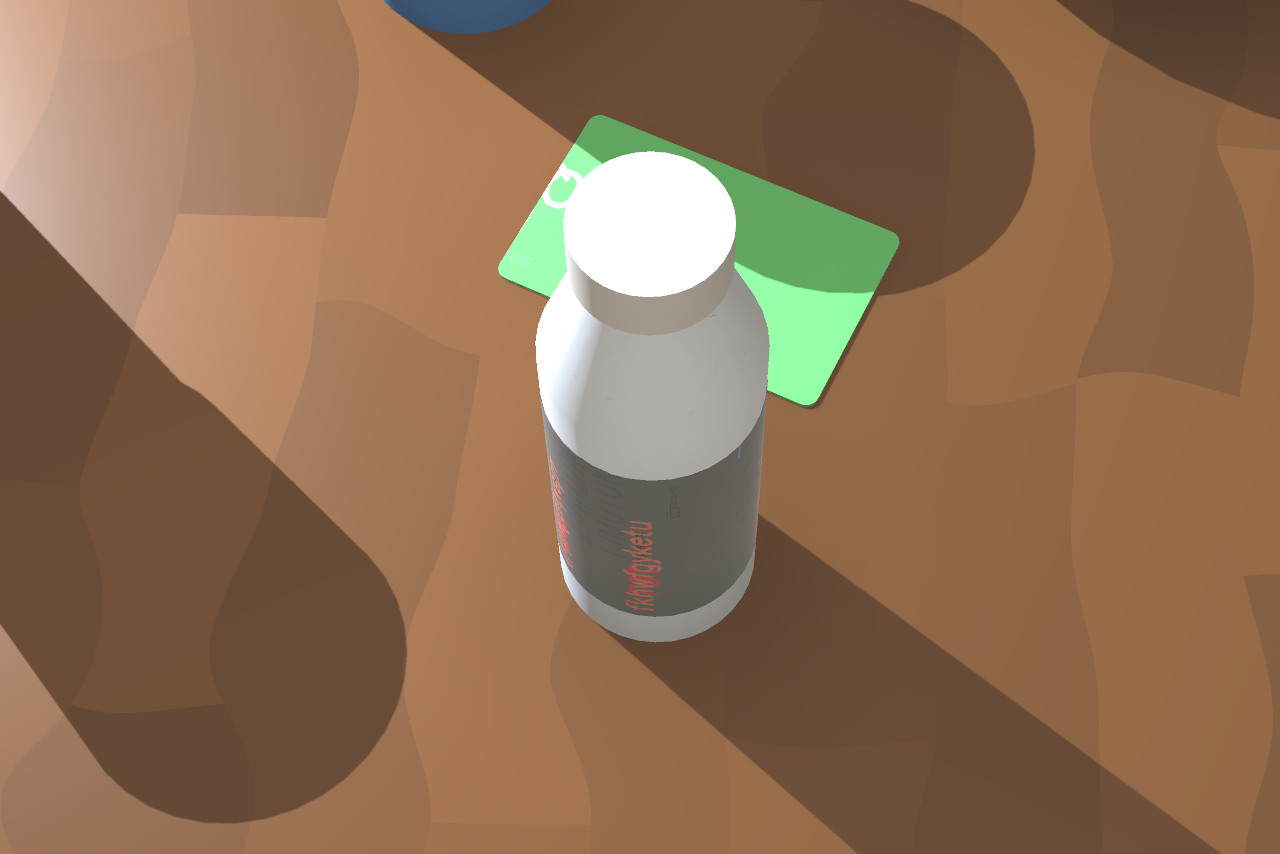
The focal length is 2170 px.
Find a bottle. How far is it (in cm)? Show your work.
Position in the image: (653, 400)
Edge pixels: (540, 397), (766, 397)
Span in the image = 766 − 540 = 226 px
Real span ≈ 4.3 cm
Distance from the camera = focal length × real span / span in the image = 2170 × 4.3 / 226 = 41.3 cm
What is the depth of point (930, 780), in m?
0.47
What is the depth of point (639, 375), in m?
0.39
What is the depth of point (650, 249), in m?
0.37
